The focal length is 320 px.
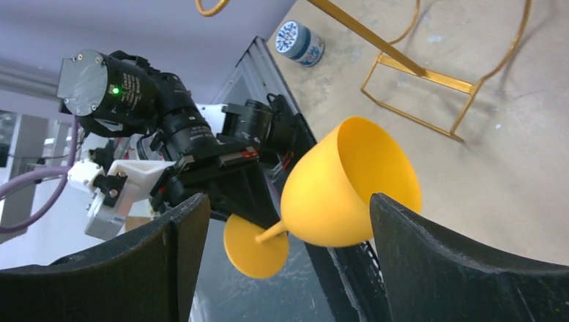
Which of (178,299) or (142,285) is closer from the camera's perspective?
(142,285)

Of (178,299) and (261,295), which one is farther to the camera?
(261,295)

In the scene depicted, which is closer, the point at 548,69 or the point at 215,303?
the point at 548,69

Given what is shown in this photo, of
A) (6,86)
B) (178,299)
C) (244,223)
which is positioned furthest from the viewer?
(6,86)

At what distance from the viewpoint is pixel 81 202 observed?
2.661 metres

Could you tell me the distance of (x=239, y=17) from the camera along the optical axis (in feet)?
2.327

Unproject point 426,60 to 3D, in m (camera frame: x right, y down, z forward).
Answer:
(0.203, -0.144, 0.448)

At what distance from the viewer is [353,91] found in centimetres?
53.8

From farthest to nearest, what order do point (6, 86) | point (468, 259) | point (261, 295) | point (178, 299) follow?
point (6, 86), point (261, 295), point (178, 299), point (468, 259)

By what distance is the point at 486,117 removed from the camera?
1.246ft

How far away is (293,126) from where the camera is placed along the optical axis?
0.612 m

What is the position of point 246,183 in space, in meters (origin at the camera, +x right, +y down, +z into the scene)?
(-0.039, 0.023, 0.329)

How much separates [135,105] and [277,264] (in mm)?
201

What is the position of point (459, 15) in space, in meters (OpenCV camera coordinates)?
(0.237, -0.197, 0.421)

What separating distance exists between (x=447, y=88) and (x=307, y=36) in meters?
0.266

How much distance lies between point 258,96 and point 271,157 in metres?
0.195

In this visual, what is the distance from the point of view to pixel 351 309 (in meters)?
0.473

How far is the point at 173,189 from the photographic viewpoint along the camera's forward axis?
0.912 ft

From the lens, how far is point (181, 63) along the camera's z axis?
753mm

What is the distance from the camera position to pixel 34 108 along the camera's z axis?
2.404ft

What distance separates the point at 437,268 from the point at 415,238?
15 mm

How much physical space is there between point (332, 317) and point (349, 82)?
389mm

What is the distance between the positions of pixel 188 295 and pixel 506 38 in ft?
1.462
